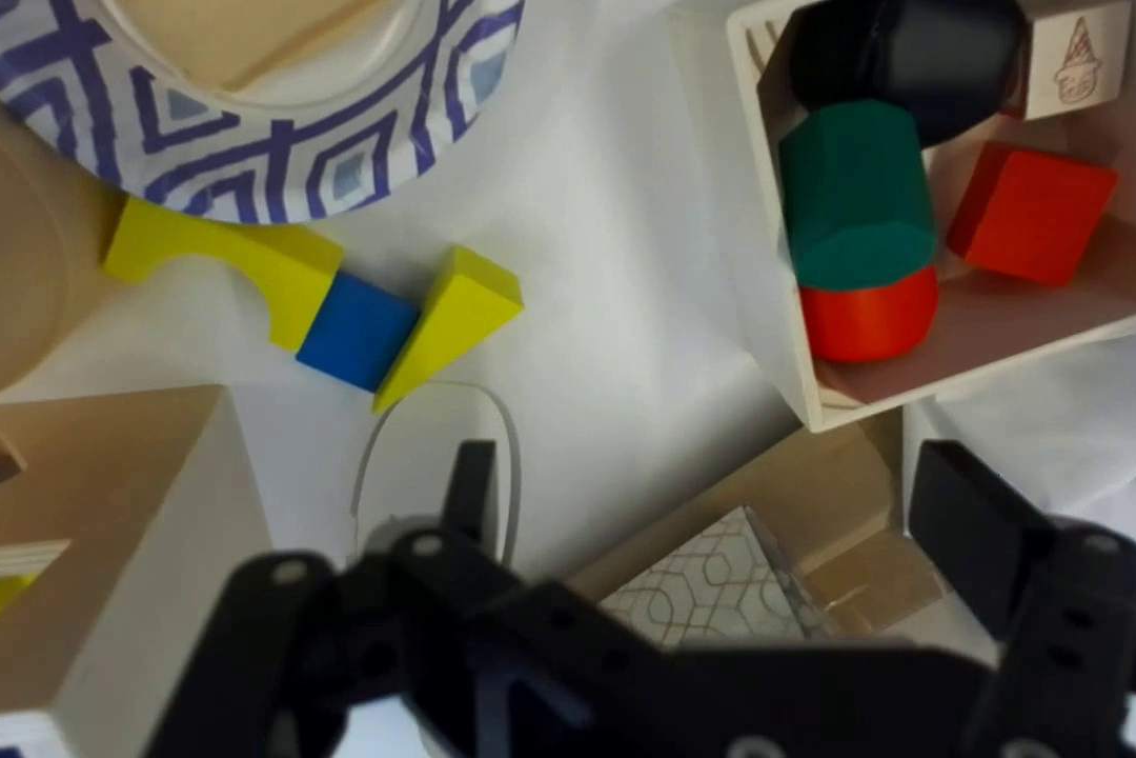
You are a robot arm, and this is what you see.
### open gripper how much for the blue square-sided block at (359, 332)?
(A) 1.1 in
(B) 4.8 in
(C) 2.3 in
A

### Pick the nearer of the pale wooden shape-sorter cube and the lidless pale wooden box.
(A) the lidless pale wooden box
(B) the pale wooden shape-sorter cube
B

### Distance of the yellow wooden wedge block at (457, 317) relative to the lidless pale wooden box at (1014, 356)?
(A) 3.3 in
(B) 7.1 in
B

